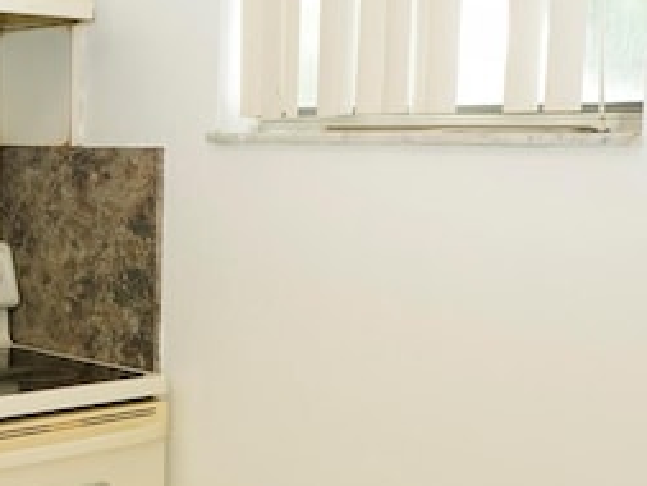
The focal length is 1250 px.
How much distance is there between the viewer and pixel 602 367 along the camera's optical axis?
6.65ft

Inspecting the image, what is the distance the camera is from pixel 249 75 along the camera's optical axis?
254cm

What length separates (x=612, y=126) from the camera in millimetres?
2022

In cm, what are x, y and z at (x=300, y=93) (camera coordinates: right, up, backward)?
(-5, 30, -252)

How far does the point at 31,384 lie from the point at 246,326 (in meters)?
0.46

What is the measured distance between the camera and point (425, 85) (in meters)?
2.22

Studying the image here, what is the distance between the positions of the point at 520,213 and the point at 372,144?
329 mm

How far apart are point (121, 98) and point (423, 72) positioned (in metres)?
0.85

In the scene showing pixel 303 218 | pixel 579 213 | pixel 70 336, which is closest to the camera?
pixel 579 213

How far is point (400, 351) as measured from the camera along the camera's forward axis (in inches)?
90.2

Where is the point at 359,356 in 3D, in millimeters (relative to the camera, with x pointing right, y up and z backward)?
(65, -214, -2359)

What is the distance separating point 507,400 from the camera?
2.15 metres

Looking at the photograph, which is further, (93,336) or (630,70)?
(93,336)

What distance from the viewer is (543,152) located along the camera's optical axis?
208 centimetres

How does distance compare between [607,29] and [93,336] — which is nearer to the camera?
[607,29]

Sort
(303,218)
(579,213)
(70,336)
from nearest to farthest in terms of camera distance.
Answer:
(579,213) < (303,218) < (70,336)

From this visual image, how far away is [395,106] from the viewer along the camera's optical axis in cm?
228

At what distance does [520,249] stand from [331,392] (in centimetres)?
50

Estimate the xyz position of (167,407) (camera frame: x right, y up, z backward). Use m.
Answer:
(-0.34, -0.36, -2.70)

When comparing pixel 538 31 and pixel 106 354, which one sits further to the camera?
pixel 106 354

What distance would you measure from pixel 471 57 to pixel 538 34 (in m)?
0.19

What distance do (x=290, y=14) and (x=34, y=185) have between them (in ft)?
2.85

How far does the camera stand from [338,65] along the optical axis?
2.37 m
